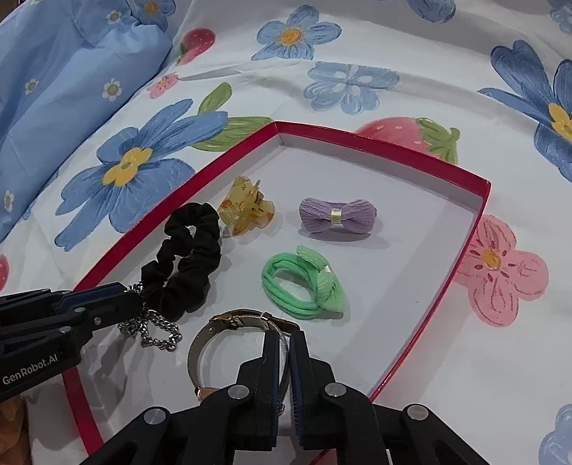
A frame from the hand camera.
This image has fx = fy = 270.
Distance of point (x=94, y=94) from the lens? 15.9 inches.
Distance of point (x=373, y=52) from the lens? 11.8 inches.
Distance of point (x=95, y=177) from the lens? 12.8 inches.
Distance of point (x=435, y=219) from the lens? 6.5 inches.
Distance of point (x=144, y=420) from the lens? 2.1 inches.
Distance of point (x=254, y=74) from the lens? 13.6 inches.
